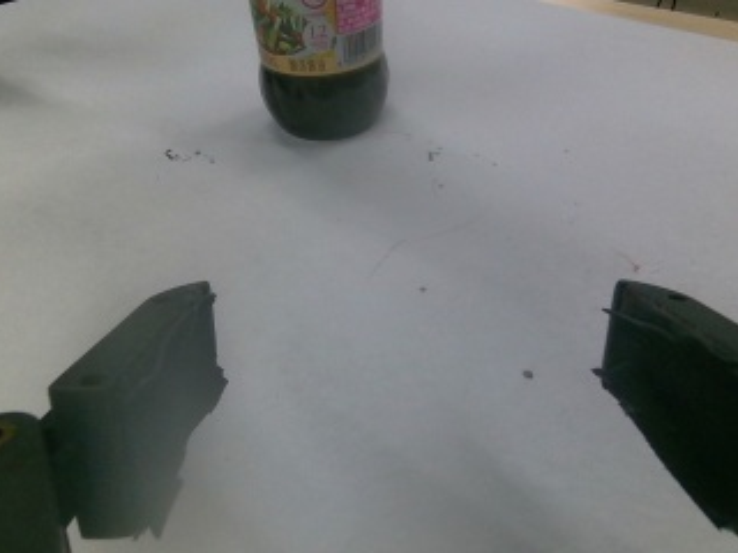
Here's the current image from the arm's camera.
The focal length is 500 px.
Input: How much extra distance from the camera does the spot at pixel column 247, row 390 have compared with the spot at pixel column 642, row 365, in mm? Reply in plain English.
Output: Close to 66 mm.
Input: Quick one: the spot at pixel column 351, row 415 nearer the lens than the spot at pixel column 238, row 217? Write 1 for yes and 0 for no.
Output: 1
Input: Estimate how far from the lens the spot at pixel column 656, row 180 is. Measure in mm. Reply in plain English.
Output: The camera is 218 mm from the spot at pixel column 656, row 180.
Input: Estimate the extra distance from the camera to the spot at pixel column 317, row 238 compared with the spot at pixel column 215, row 494. Measure in mm. Reply in plain English.
Output: 71 mm more distance.
